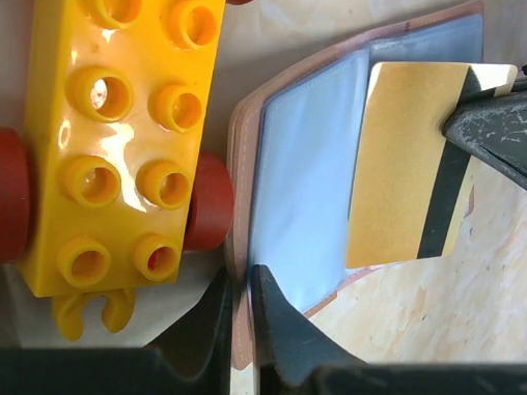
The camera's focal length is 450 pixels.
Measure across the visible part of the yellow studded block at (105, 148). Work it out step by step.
True size ≈ 3.3 cm
Opposite edges: (26, 141), (197, 157)
Size in pixels = √((197 - 26)² + (157 - 141)²) = 172 px
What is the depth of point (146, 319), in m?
0.14
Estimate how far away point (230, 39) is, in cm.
12.7
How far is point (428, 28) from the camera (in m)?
0.17
